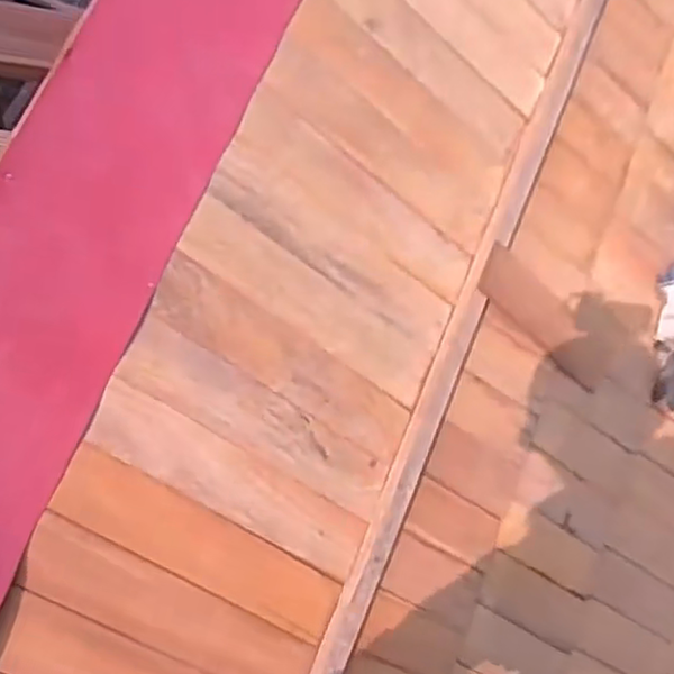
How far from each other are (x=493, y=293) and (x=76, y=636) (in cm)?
71.2

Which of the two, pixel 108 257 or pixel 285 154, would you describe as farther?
pixel 285 154

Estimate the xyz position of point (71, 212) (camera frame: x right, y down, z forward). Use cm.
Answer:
(-29.0, -13.3, 74.6)

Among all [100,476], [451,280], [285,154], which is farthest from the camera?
[451,280]

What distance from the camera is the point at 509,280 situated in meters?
1.099

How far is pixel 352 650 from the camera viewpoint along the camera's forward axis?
86.0 centimetres

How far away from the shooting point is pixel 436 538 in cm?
97.7

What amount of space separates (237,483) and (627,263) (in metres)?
0.748

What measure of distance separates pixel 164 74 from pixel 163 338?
308 mm

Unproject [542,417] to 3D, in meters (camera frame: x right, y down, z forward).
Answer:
(0.270, 0.123, 1.130)

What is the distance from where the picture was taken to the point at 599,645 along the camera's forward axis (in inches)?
44.87

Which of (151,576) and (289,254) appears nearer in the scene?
(151,576)

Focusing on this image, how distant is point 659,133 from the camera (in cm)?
134.7

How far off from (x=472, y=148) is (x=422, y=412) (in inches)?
14.83

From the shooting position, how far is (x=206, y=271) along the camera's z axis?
0.820 metres

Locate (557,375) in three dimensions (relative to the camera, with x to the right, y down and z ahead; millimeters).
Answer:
(294, 65, 1154)

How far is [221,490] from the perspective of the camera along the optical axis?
79.4 centimetres

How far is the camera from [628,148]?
1296 millimetres

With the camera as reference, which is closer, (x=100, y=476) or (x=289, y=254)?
(x=100, y=476)

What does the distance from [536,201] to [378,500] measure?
50.8cm

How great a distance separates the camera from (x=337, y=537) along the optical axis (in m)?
0.875

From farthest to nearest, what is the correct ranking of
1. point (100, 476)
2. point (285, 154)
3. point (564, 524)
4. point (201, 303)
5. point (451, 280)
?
point (564, 524)
point (451, 280)
point (285, 154)
point (201, 303)
point (100, 476)
